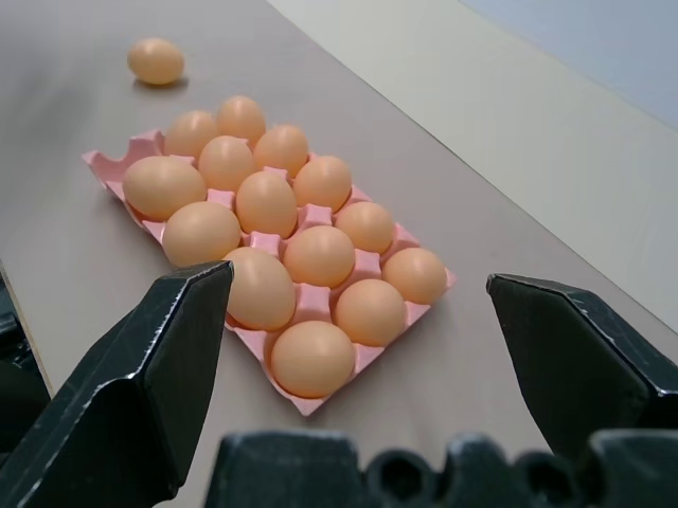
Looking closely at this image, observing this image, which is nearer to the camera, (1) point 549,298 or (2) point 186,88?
(1) point 549,298

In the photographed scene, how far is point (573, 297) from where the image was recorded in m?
0.07

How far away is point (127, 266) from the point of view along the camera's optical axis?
0.27 meters

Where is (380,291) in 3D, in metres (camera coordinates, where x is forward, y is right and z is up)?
(0.236, 0.026, -0.022)

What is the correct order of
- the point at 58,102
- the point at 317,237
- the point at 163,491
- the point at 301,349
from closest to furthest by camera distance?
the point at 163,491 → the point at 301,349 → the point at 317,237 → the point at 58,102

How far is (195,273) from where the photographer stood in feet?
0.26

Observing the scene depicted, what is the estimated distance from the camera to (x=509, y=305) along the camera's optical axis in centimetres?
9.4

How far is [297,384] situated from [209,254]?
85 mm

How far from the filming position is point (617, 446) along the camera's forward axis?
50mm

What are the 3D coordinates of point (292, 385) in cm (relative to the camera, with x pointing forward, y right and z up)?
(20.9, -2.0, -6.7)

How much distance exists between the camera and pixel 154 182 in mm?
250

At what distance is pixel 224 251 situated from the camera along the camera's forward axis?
236 mm

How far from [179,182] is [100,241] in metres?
0.07

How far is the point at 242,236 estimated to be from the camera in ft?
0.88

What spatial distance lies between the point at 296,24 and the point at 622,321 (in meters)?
0.61

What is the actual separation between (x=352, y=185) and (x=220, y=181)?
9.3 cm

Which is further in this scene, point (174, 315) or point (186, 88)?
point (186, 88)

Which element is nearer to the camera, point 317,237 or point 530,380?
point 530,380

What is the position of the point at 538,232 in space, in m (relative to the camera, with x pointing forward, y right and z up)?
(0.370, 0.182, 0.018)

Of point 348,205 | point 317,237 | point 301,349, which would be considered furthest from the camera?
point 348,205

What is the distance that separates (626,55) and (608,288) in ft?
1.42

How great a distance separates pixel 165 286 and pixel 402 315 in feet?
0.59

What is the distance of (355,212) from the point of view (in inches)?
10.87
